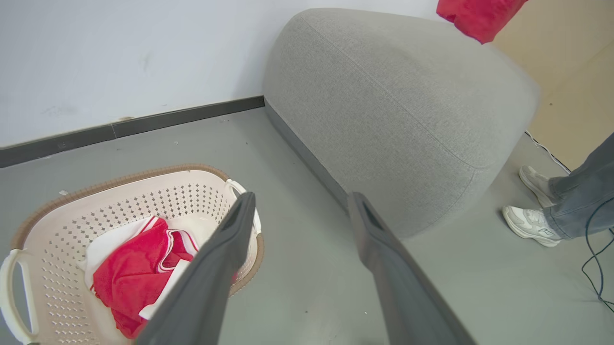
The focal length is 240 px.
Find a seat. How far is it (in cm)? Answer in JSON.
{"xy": [393, 105], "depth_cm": 41.3}
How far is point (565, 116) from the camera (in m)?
1.36
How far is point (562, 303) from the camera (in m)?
0.72
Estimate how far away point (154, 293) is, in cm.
35.9
